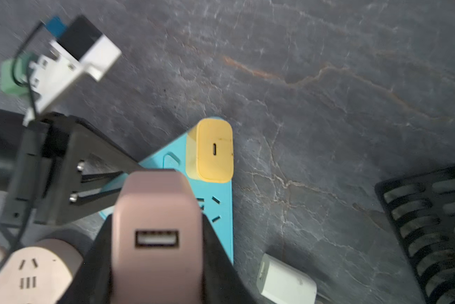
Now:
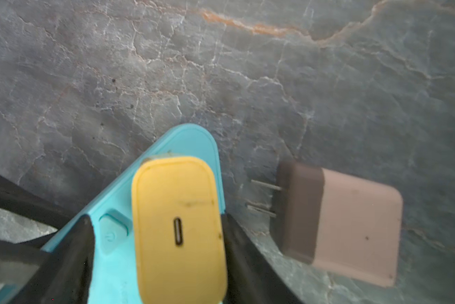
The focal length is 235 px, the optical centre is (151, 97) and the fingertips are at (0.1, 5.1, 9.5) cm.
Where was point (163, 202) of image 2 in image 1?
[209, 135]
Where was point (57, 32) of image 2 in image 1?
[129, 55]
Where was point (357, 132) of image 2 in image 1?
[306, 137]
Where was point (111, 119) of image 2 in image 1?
[160, 113]
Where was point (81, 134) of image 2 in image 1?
[139, 120]
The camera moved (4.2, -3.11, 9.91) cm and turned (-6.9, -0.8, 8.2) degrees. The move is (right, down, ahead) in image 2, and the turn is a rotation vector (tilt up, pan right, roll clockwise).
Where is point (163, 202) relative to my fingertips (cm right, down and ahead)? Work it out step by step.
In image 1: (209, 135)
Lens distortion: small
Corrected for the turn = (209, 135) rotated by (6.9, 0.8, -8.2) degrees = (215, 98)
Parallax in y = 98 - 202 = -104 px
Pixels from centre = 98 - 97 = 1 px
Depth = (focal length * move down - pixels from centre * move ahead) / parallax = (235 * (-3.11) - 1 * 9.91) / (-104) = (-730.85 - 9.91) / (-104) = -740.76 / (-104) = 7.1 cm
Right of the camera ≈ 0.3 cm
Down from the camera ≈ 3.0 cm
From the fingertips = (right, down, depth) - fingertips = (0.3, 3.0, 7.1) - (0.1, 5.1, 9.5) = (0.2, -2.1, -2.4) cm
Between the fingers? no
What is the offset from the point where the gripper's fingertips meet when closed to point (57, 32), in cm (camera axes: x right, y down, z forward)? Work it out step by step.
In image 1: (129, 55)
Lens distortion: small
Corrected for the turn = (129, 55) rotated by (6.9, 0.8, -8.2) degrees = (124, 29)
Parallax in x = 124 - 57 = 67 px
Pixels from centre = 124 - 151 = -27 px
Depth = (focal length * move right - pixels from centre * move ahead) / parallax = (235 * 4.2 - (-27) * 9.91) / 67 = (987 - (-267.57)) / 67 = 1254.57 / 67 = 18.7 cm
Right of the camera ≈ -7.6 cm
Down from the camera ≈ -4.8 cm
From the fingertips = (right, down, depth) - fingertips = (-7.6, -4.8, 18.7) - (0.1, 5.1, 9.5) = (-7.7, -9.9, 9.2) cm
Between the fingers? no
